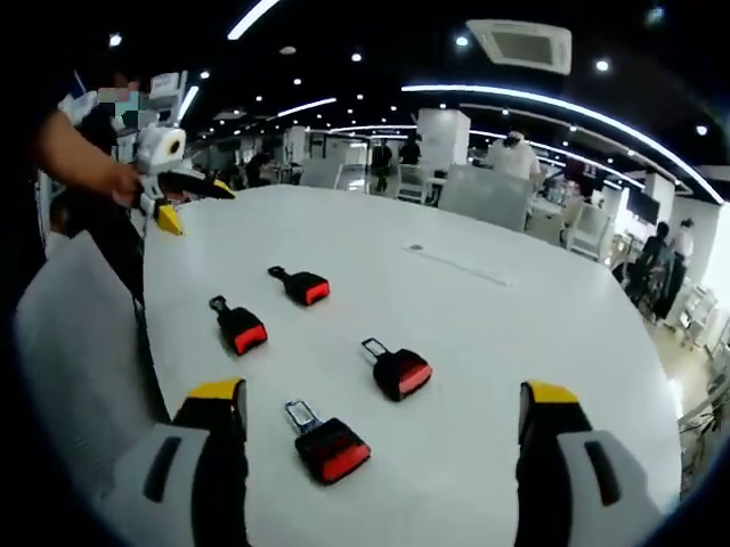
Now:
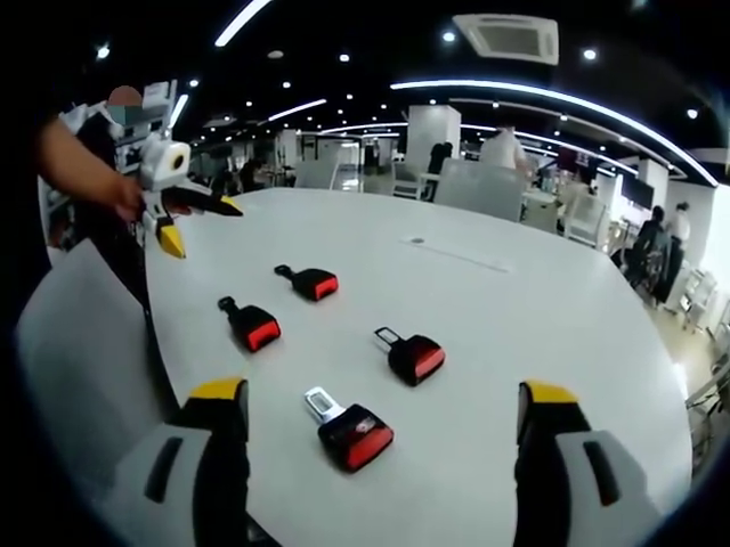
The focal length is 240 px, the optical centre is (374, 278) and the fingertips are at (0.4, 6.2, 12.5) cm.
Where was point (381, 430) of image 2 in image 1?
[358, 446]
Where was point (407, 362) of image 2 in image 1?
[392, 378]
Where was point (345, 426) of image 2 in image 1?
[322, 440]
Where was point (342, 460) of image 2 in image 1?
[318, 473]
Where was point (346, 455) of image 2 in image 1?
[321, 468]
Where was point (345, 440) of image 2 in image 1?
[321, 454]
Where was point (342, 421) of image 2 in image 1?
[320, 434]
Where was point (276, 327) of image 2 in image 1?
[263, 332]
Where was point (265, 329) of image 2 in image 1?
[251, 333]
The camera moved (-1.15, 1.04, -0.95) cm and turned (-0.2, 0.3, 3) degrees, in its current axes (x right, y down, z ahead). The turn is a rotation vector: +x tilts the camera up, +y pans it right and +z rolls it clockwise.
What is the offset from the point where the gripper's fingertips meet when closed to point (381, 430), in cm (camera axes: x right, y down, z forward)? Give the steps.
Match in image 1: (358, 446)
Lens distortion: too large to triangulate
Depth ≈ 16.1 cm
Right of the camera ≈ 0.6 cm
Down from the camera ≈ 11.9 cm
Offset = (right, down, depth) - fingertips = (0.6, 11.9, 16.1) - (0.4, 6.2, 12.5) = (0.2, 5.7, 3.6) cm
Is that point where the fingertips would close? no
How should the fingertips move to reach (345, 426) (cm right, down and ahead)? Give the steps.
Match in image 1: (322, 440)
Lens distortion: too large to triangulate
Depth ≈ 16.1 cm
Right of the camera ≈ -2.3 cm
Down from the camera ≈ 11.6 cm
Offset = (right, down, depth) - fingertips = (-2.3, 11.6, 16.1) - (0.4, 6.2, 12.5) = (-2.7, 5.4, 3.6) cm
Is that point where the fingertips would close? no
